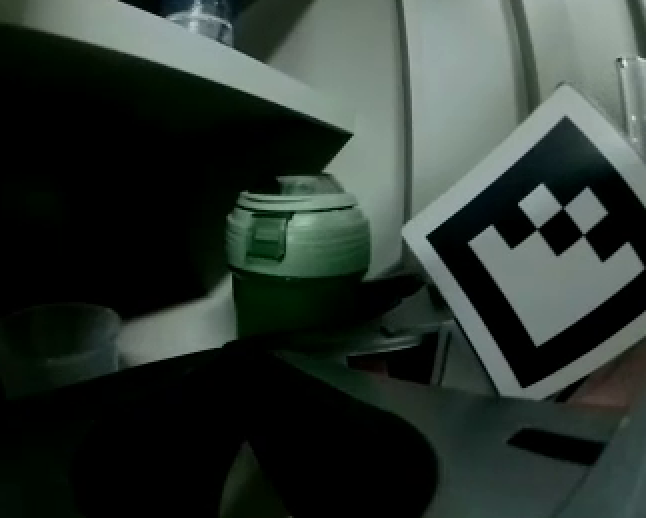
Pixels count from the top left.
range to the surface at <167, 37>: 8.4 cm.
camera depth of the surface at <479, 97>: 21.0 cm.
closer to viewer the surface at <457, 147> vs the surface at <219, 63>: The surface at <219, 63>.
